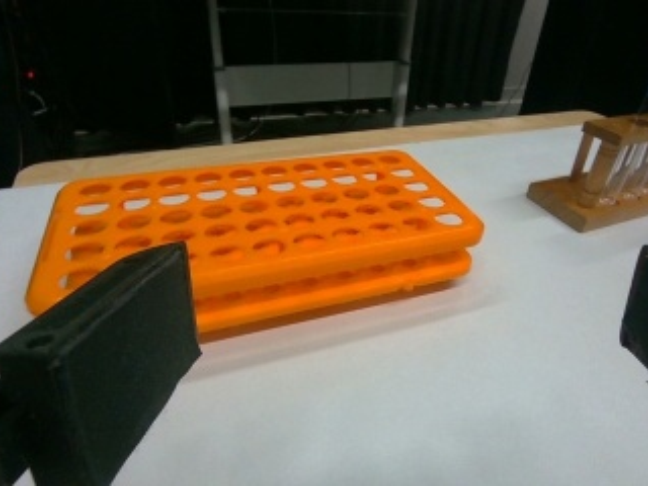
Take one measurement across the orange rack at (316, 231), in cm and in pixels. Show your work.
Real size ≈ 24.3 cm
Opposite edges: (36, 267), (483, 225)
Apparent size = √((483 − 36)² + (267 − 225)²) = 449 px
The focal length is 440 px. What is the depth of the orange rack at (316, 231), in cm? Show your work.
Distance = focal length × real size / apparent size = 440 × 24.3 / 449 = 23.8 cm
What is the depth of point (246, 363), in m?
0.233
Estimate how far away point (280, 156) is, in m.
0.496
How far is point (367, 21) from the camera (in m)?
2.120
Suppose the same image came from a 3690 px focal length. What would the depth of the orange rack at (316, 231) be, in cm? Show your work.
Distance = focal length × real size / apparent size = 3690 × 24.3 / 449 = 199.7 cm
